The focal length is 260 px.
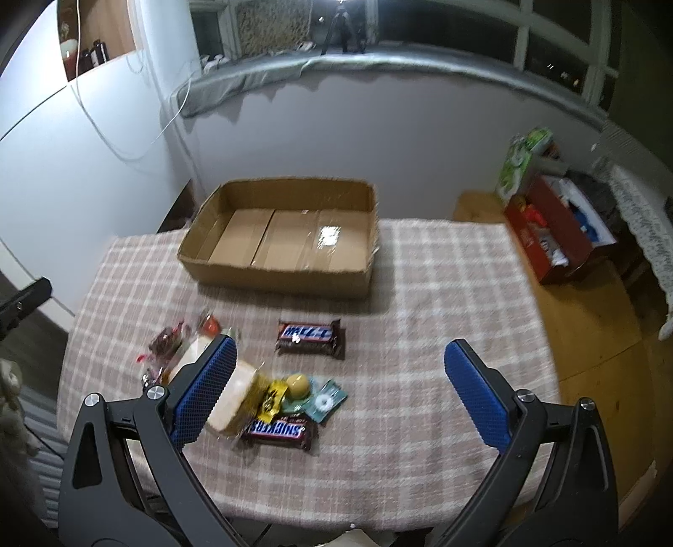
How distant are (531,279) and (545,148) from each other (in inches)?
16.82

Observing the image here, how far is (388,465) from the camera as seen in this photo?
198mm

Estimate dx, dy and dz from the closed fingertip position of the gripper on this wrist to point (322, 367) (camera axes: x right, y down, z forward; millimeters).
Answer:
(-18, 76, 143)

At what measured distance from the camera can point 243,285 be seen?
1.063 ft

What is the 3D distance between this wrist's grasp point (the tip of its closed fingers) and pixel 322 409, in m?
0.15

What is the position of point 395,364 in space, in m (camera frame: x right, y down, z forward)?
(0.064, 0.109, 0.269)

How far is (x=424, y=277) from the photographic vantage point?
335 mm

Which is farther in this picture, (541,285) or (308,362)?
(541,285)

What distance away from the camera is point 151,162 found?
0.57 m

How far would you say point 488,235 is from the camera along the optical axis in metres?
0.37

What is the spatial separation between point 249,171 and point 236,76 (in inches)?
13.00

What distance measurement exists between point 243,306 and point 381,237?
22.2cm

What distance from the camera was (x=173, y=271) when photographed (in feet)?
1.20

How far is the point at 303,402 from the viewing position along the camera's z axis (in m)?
0.24

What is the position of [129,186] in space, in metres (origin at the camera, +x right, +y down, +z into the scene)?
(-0.546, -0.210, 0.494)

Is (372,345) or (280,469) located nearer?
(280,469)

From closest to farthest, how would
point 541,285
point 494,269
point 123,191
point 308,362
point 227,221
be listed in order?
point 308,362, point 494,269, point 227,221, point 123,191, point 541,285

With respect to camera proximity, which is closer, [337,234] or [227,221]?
[337,234]

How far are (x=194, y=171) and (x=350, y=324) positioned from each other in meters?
0.81

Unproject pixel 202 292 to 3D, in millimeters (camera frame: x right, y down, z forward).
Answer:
(-196, 38, 341)

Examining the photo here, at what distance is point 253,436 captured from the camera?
210mm

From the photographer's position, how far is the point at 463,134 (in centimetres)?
65.7

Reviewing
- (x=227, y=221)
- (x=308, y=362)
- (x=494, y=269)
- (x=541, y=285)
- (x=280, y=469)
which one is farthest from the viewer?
(x=541, y=285)

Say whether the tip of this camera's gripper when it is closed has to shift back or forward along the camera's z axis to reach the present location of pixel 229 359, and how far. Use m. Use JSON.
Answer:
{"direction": "back", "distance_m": 0.027}

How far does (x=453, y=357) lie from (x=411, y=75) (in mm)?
711

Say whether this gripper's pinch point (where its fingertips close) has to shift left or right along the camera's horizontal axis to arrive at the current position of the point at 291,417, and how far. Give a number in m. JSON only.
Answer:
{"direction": "left", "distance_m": 0.047}

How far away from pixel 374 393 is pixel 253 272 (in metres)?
0.19
